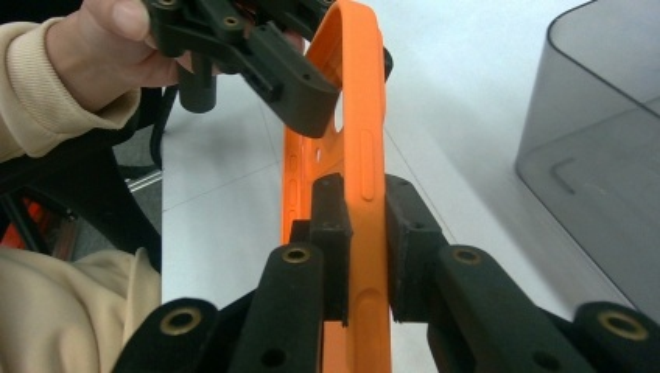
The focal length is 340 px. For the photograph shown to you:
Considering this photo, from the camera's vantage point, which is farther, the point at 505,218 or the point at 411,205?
the point at 505,218

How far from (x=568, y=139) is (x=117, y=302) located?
0.372 m

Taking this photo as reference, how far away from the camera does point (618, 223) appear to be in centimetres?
15.2

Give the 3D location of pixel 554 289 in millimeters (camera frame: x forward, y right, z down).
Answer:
(180, 121, 56)

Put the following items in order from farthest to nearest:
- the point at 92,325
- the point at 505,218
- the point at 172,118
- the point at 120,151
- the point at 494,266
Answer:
the point at 120,151 > the point at 172,118 > the point at 92,325 > the point at 505,218 > the point at 494,266

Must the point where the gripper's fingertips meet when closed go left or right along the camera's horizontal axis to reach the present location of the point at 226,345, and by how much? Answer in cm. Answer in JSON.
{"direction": "left", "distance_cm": 2.7}

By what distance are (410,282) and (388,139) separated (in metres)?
0.205

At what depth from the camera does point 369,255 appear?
0.085 meters

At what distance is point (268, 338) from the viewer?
48 mm

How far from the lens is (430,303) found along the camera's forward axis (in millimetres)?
76

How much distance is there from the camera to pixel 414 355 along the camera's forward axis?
181 millimetres

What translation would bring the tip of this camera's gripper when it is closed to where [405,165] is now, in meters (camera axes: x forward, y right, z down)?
(0.139, 0.048, -0.022)

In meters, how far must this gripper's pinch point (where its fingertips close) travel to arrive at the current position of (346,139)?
0.027

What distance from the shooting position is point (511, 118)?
0.820 ft

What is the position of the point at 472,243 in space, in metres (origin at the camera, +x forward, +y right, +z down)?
(0.206, 0.087, 0.035)

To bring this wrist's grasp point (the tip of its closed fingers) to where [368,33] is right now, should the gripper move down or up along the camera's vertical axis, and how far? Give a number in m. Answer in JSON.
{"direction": "up", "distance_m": 0.055}

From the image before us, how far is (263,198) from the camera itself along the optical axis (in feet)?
0.879

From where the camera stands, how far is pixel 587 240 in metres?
0.179

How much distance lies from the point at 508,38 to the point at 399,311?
309 mm

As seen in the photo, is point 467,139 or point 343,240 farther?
point 467,139

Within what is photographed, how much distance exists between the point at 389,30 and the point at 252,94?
6.19 inches

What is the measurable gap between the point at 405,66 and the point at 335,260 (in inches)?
11.00

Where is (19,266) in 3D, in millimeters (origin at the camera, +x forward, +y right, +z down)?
(301, -277, 72)

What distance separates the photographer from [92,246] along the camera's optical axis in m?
1.168

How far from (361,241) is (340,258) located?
13mm

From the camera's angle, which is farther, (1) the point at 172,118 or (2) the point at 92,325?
(1) the point at 172,118

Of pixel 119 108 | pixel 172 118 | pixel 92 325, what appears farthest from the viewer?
pixel 172 118
